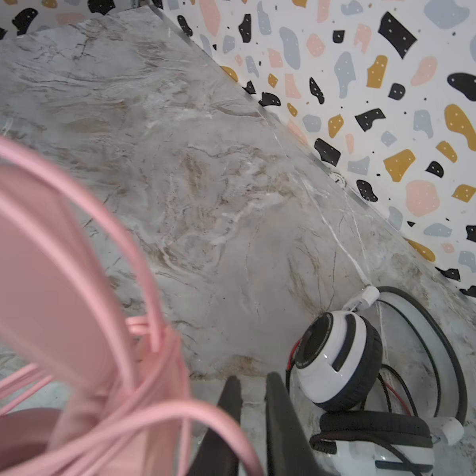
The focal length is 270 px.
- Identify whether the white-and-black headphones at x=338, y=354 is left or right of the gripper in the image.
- right
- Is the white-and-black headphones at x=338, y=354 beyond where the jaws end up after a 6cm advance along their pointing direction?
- yes
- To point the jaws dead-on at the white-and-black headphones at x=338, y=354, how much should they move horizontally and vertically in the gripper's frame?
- 8.3cm to the right, 12.4cm down
